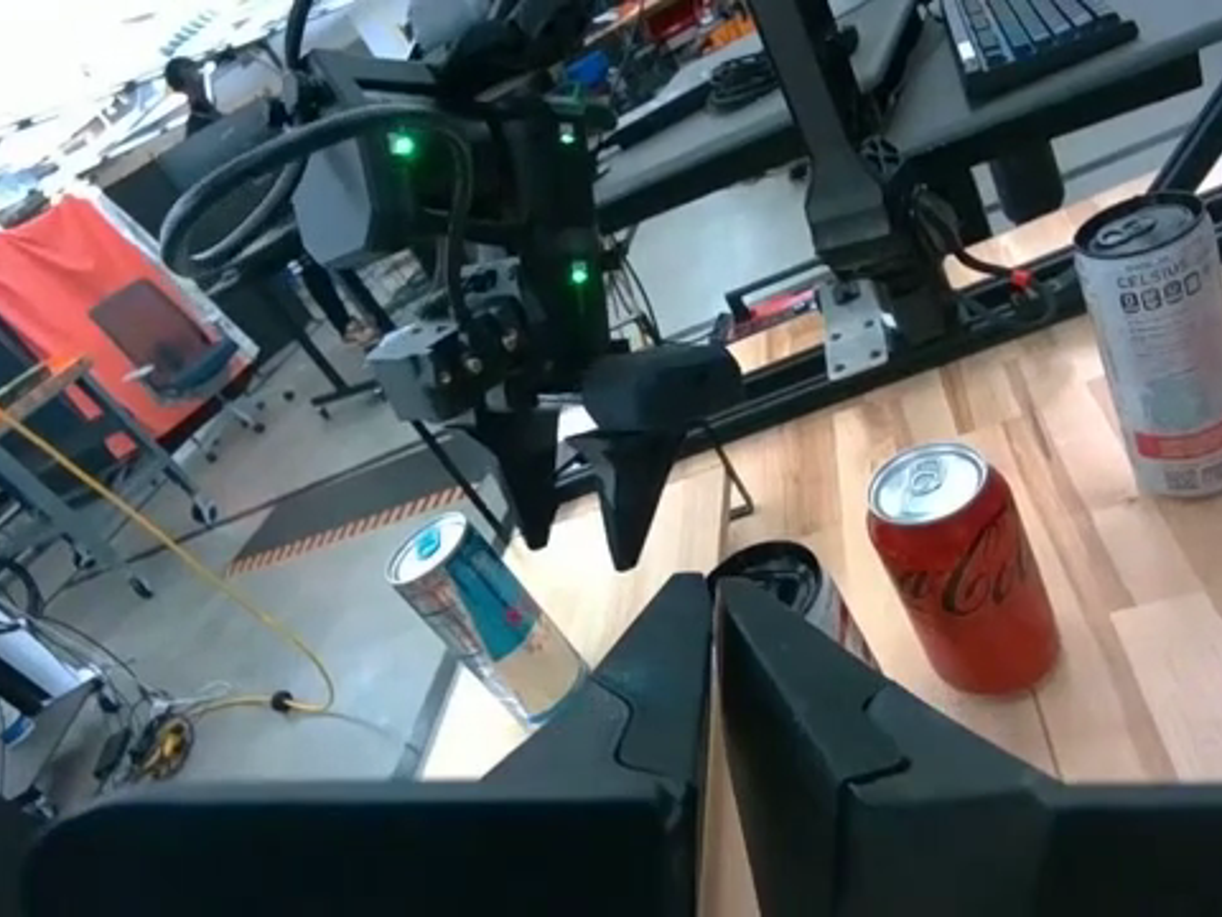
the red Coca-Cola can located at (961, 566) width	6.0 centimetres
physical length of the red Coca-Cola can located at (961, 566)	13.1 centimetres
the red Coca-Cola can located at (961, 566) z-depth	36.1 centimetres
